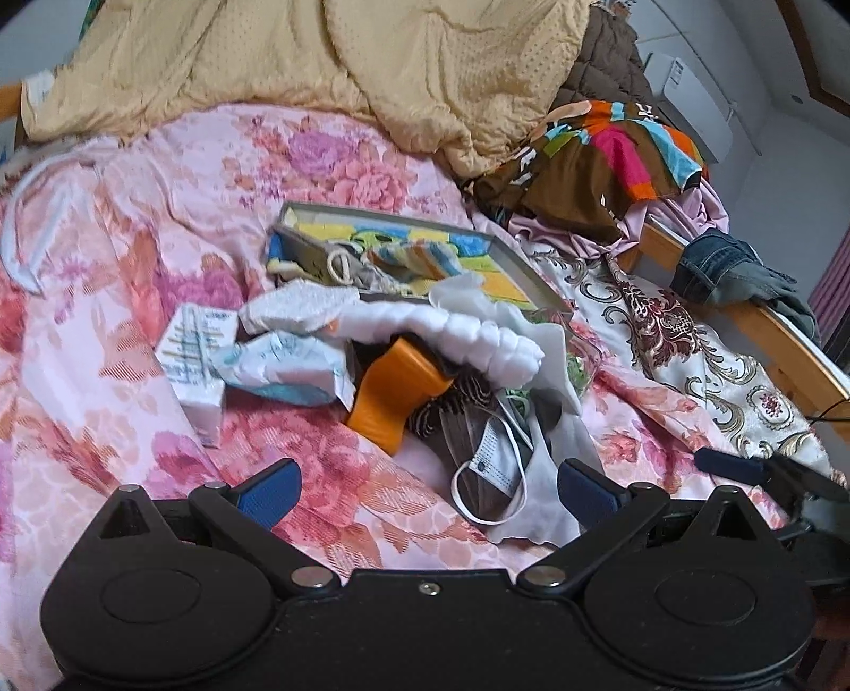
Operator: Depth check: which is nearer the camera, the grey cloth seen at [718, 269] or the white packet seen at [302, 370]? Format: JSON
Robot: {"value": "white packet"}
Operator: To grasp the white packet seen at [302, 370], what opening width is needed, in millimeters? Format: JSON
Robot: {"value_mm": 42}
Operator: Between the white packet seen at [302, 370] and the small box seen at [196, 329], what's the distance, in millimeters? Format: JSON
Robot: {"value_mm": 95}
